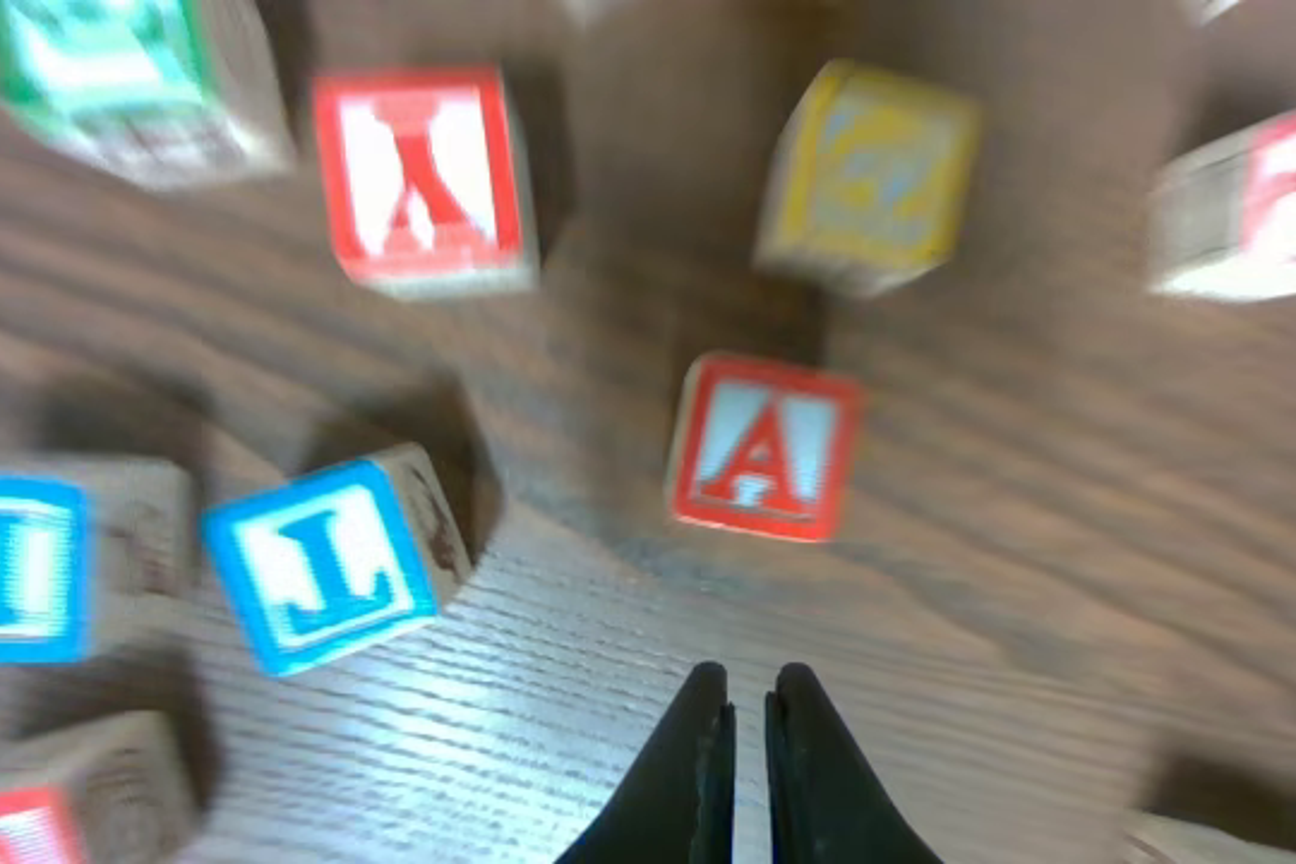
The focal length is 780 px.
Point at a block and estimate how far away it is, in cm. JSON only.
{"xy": [337, 550], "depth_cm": 13.1}
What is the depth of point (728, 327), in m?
0.169
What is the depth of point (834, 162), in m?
0.140
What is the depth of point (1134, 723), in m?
0.188
